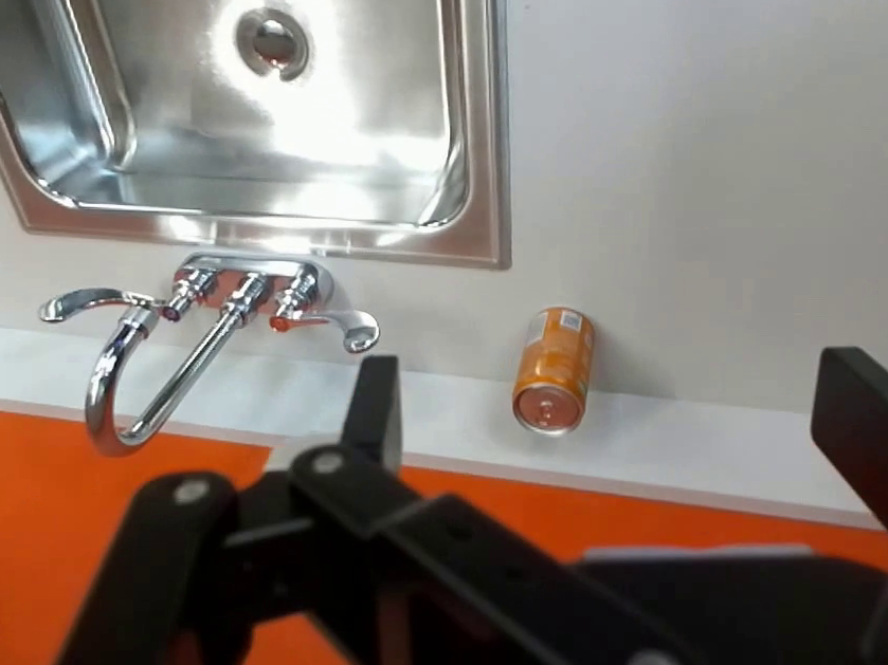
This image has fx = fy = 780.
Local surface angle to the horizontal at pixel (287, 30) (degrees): 4
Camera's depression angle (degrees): 50
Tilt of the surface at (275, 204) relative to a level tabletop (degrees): 82
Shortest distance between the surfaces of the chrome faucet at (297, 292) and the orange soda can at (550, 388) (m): 0.130
